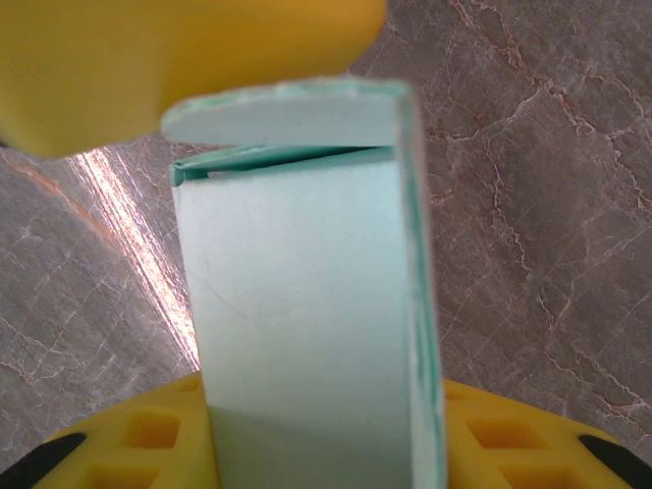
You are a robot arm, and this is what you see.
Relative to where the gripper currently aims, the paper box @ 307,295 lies 0.2 inches left and 1.4 inches up.
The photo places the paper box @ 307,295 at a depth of 2.5 inches.
